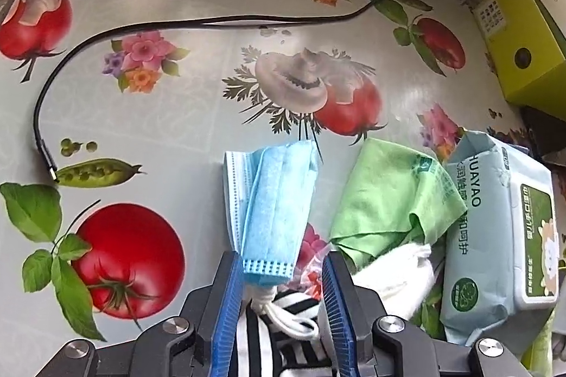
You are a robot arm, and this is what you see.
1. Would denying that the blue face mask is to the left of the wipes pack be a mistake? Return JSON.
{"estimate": "yes"}
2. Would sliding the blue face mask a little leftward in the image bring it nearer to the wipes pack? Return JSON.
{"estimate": "no"}
